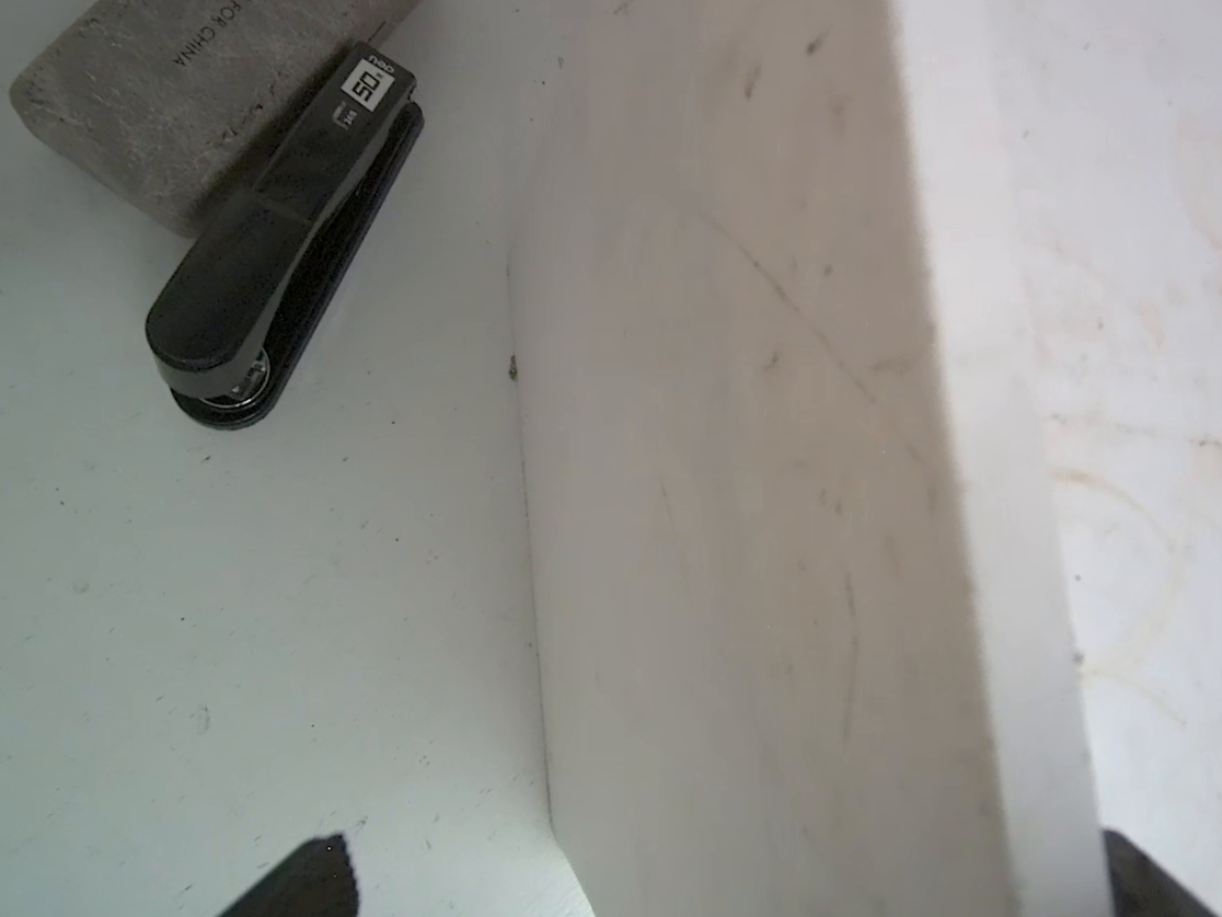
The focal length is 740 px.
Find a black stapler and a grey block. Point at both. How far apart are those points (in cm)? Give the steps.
Black stapler: pixel (243, 298), depth ≈ 24.6 cm
Grey block: pixel (171, 84), depth ≈ 26.8 cm
Difference across the image ≈ 8.7 cm
Depth difference = 26.8 − 24.6 = 2.2 cm
Total distance = √(difference across the image² + depth difference²) = √(8.7² + 2.2²) = 9.0 cm
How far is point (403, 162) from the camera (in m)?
0.328
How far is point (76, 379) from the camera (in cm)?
27.4
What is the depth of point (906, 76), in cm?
7.9
